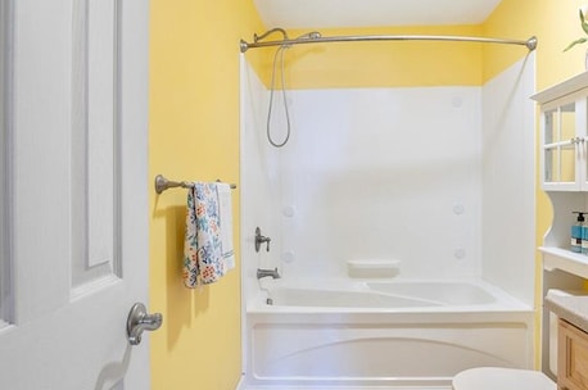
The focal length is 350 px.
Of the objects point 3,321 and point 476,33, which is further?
point 476,33

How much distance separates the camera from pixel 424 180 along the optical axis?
113 inches

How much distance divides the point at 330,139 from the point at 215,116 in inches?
56.9

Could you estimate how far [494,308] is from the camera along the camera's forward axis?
6.80 ft

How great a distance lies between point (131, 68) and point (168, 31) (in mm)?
603

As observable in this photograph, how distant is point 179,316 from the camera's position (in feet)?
4.37

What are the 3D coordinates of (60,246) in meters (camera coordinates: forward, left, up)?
(0.53, 0.33, -0.07)

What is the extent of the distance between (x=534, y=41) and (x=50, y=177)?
8.15 feet

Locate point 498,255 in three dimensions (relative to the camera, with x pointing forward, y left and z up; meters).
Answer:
(2.47, -1.51, -0.45)

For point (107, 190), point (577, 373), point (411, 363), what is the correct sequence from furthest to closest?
1. point (411, 363)
2. point (577, 373)
3. point (107, 190)

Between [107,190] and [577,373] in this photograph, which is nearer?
[107,190]

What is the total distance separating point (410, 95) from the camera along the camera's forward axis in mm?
2883

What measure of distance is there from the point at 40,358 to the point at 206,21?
4.89ft

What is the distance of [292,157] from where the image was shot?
9.88ft

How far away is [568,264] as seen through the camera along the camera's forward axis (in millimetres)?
1435

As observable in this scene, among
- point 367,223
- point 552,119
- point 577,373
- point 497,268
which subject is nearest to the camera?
point 577,373

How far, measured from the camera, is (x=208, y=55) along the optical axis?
5.34 ft

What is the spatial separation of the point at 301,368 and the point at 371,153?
1.74 m

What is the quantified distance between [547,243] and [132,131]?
1.78m

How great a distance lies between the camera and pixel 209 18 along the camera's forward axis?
1646 mm

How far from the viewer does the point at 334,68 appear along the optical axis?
2.94 meters

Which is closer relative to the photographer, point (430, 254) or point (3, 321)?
point (3, 321)

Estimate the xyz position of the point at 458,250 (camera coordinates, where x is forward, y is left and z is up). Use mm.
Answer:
(2816, -1376, -462)
